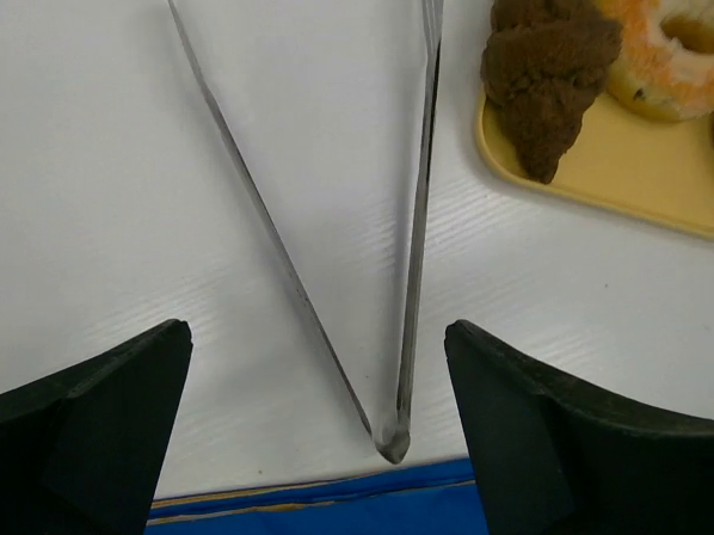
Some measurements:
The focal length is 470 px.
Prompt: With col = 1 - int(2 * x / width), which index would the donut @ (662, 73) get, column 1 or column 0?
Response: column 0

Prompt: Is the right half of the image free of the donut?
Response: no

